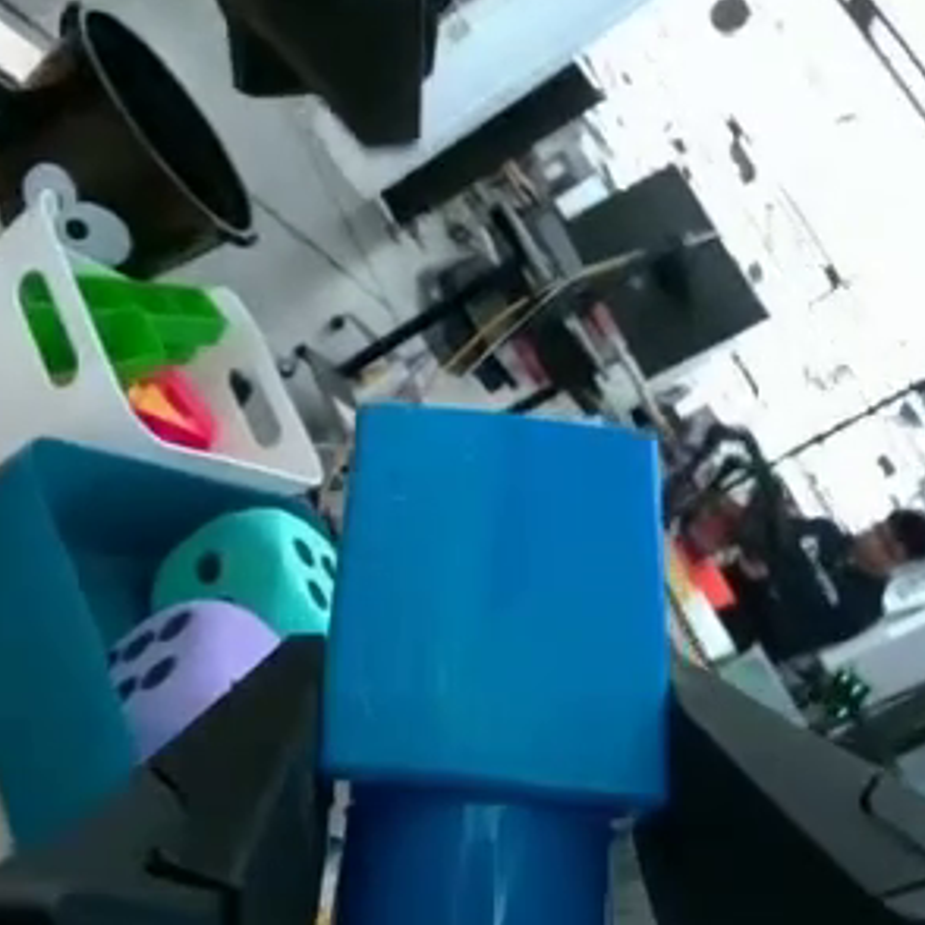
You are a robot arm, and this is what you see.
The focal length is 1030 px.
I'd like to know the width of the small blue brick located at 495,662.
Answer: 3.1 cm
Tell me the distance between the purple die located at 202,643 and the small blue brick located at 495,662.
Answer: 30.8 cm
